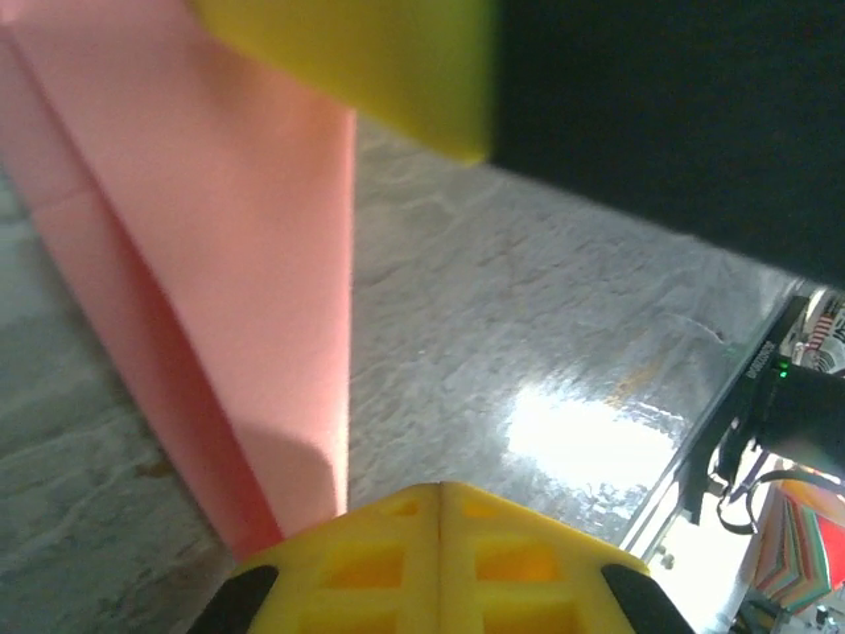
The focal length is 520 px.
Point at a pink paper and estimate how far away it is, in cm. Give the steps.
Position in the image: (218, 161)
Edges: (59, 264), (348, 268)
Size in pixels = √((348 - 59)² + (268 - 264)²) = 289 px
Actual size ≈ 3.9 cm
Depth = focal length · actual size / size in pixels = 520 · 3.9 / 289 = 7.0 cm
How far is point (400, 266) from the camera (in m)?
0.09
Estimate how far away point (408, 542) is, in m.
0.07
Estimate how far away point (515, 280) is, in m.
0.12
